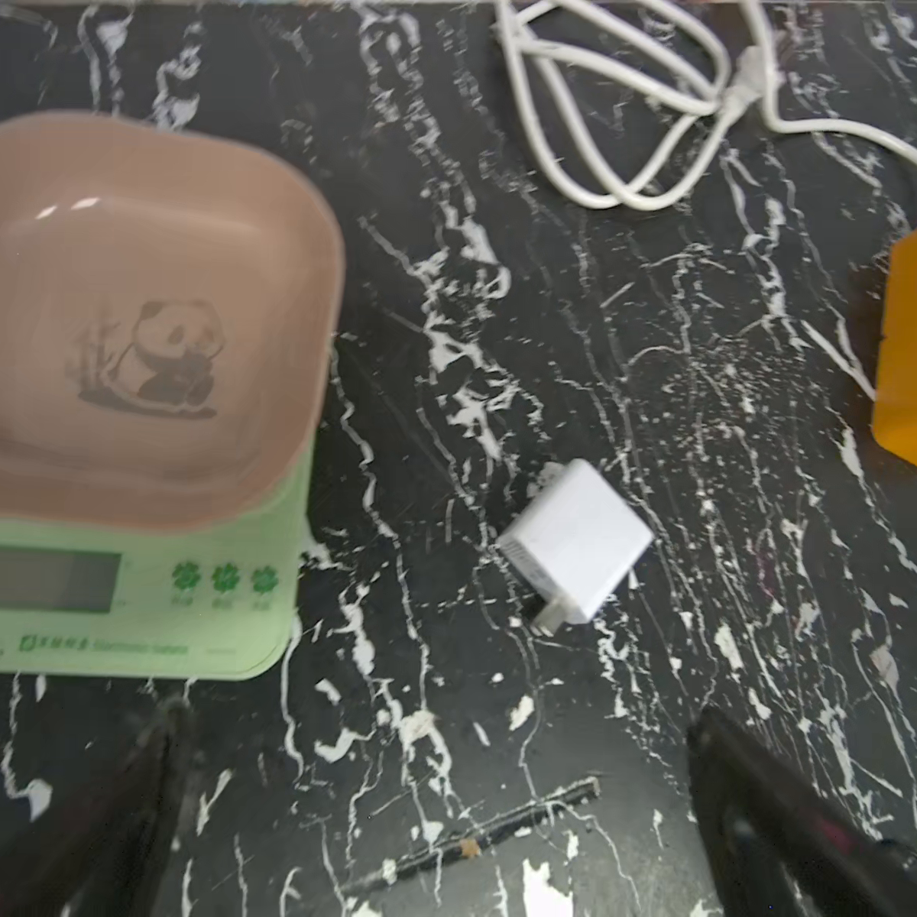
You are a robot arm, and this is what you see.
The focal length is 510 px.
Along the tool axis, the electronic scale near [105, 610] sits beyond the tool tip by 3 in.
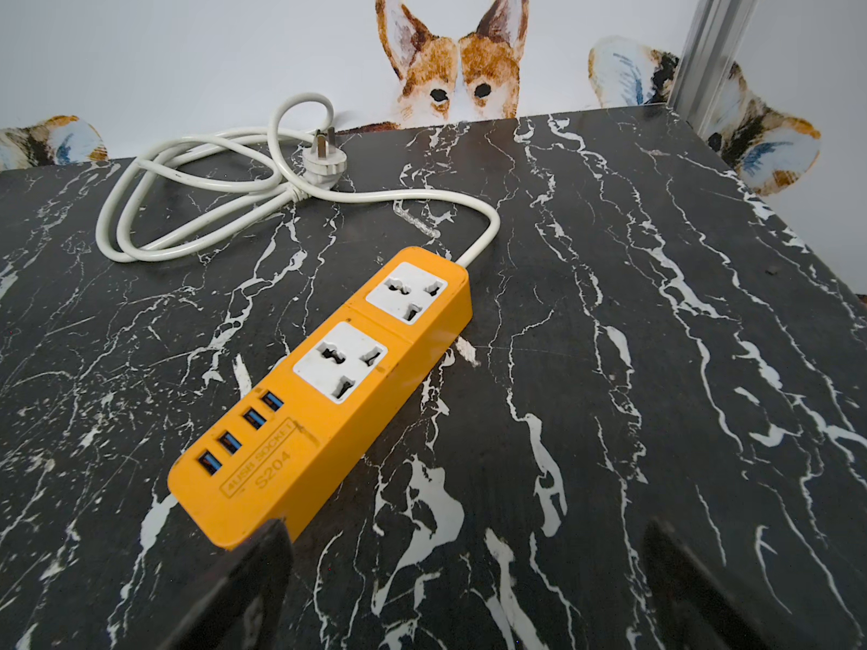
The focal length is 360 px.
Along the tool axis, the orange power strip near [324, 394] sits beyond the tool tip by 3 in.
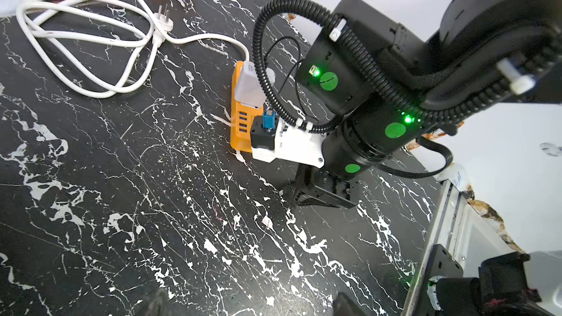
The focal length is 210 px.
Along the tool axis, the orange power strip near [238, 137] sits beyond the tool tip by 10 in.
